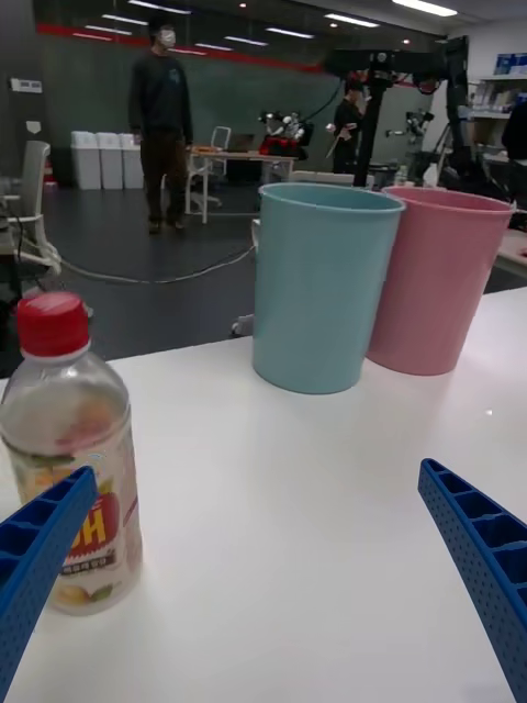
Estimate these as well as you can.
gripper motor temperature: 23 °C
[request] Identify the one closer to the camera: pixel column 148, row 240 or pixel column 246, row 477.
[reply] pixel column 246, row 477
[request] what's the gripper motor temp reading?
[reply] 23 °C
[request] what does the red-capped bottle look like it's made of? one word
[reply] Plastic
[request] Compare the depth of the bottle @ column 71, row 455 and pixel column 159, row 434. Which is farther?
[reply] pixel column 159, row 434
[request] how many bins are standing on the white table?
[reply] There are two bins on the white table.
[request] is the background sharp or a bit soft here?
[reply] The background looks a bit soft and blurry.
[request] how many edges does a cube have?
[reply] 12 edges
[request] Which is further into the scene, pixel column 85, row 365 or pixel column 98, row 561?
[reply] pixel column 98, row 561
